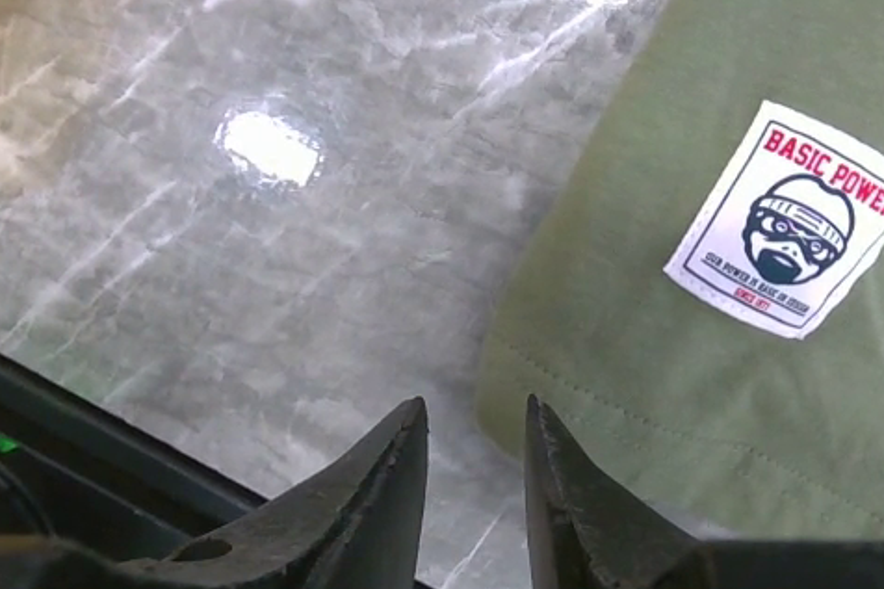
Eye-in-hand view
If the camera were level and pointing due north, would the white label located at (805, 209) be toward the west or east?
Answer: East
Dragging the white label located at (805, 209) to the left in the image: away from the centre or toward the centre?
Answer: Toward the centre
